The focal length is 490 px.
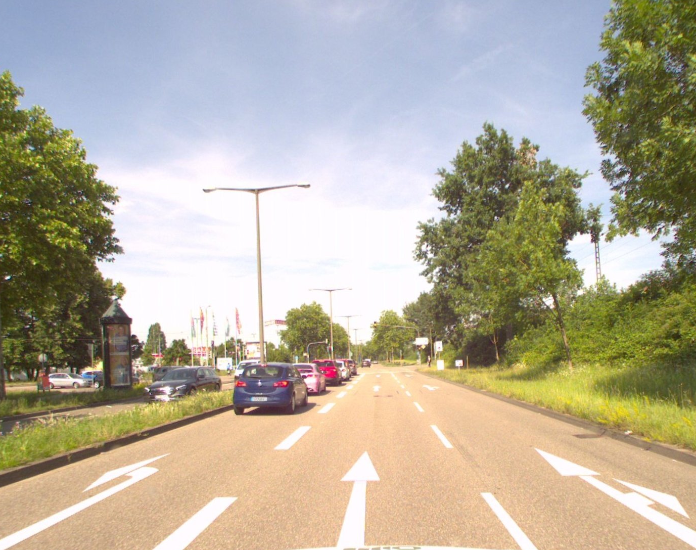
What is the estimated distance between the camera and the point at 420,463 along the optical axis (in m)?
6.76

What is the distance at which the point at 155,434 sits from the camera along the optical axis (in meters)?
10.1

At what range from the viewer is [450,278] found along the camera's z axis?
42.1 metres

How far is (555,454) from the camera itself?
7.08 meters

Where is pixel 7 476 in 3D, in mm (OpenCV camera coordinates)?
(-4290, 2519, 6101)

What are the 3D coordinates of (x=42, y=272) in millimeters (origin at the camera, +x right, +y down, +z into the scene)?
(-12057, 16, 20464)

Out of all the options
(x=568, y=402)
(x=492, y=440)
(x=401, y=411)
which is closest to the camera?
(x=492, y=440)

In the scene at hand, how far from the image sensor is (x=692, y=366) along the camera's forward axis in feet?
44.3

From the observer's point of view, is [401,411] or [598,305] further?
[598,305]

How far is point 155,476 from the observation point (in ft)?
20.6

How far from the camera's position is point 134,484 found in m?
5.91

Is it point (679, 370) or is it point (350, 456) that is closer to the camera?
point (350, 456)

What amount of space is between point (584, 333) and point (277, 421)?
23.2 metres

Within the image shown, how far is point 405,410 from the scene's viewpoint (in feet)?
46.2

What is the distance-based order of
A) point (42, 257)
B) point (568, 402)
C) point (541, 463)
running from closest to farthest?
point (541, 463) → point (568, 402) → point (42, 257)

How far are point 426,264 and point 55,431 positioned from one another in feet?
129

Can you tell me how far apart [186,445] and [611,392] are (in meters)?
10.5

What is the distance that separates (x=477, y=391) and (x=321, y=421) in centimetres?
1127

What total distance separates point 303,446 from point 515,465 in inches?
150

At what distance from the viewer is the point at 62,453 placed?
289 inches

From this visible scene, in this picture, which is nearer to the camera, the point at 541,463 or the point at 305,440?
the point at 541,463

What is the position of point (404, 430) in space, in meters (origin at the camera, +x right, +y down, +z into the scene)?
(1.21, 3.26, 9.99)

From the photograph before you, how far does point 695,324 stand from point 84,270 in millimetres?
25754
